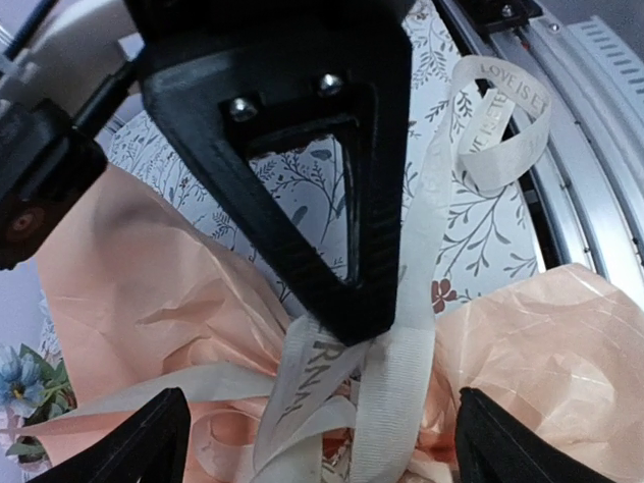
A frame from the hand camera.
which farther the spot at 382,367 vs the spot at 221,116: the spot at 382,367
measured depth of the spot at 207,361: 0.172 m
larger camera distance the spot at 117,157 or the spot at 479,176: the spot at 117,157
